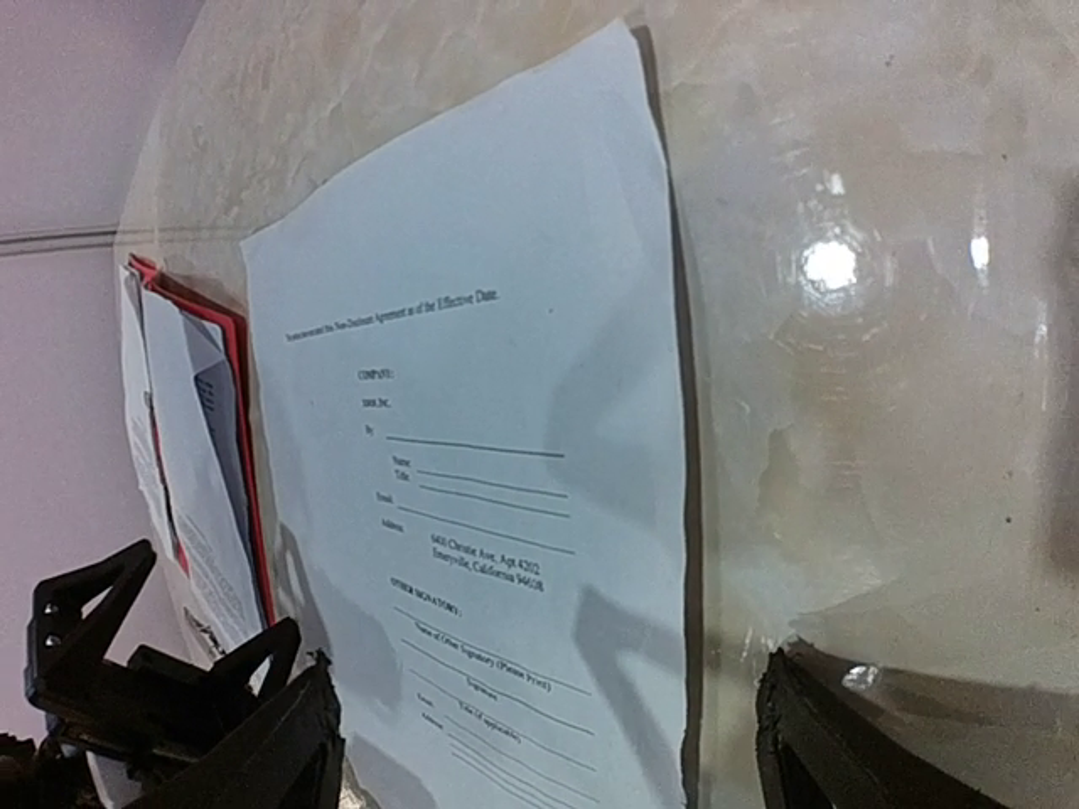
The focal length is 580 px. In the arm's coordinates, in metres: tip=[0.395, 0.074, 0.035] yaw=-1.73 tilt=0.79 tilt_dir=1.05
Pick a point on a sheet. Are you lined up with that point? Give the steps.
Sheet: at (462, 307)
Spot straight below the gripper: (643, 631)
Error right in the picture ≈ -0.052 m
Error up in the picture ≈ 0.068 m
Picture right, in the arm's axes = (cos(yaw), sin(yaw)) = (cos(-1.73), sin(-1.73)) = (-0.159, -0.987)
Picture up, in the arm's axes = (-sin(yaw), cos(yaw)) = (0.987, -0.159)
Move = error right × picture right + error up × picture up = -0.052 × (-0.159, -0.987) + 0.068 × (0.987, -0.159) = (0.075, 0.041) m
New position = tip + move = (0.395, 0.074) + (0.075, 0.041) = (0.470, 0.115) m
Distance to move = √(0.075² + 0.041²) = 0.085 m
Lined up (within 0.02 m)? 0.085 ≥ 0.02, so no
